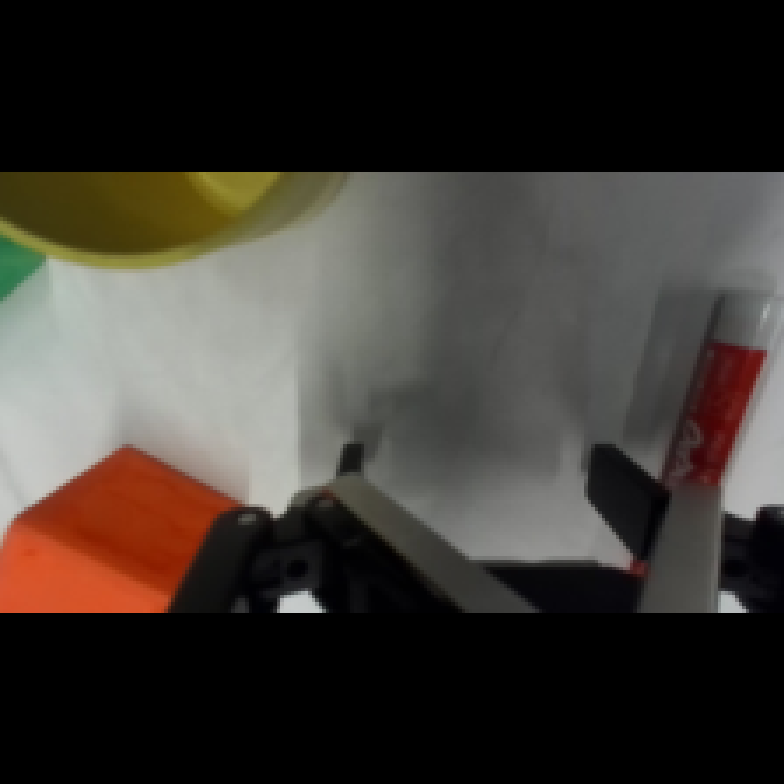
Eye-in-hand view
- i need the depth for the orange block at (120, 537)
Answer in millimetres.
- About 133 millimetres.
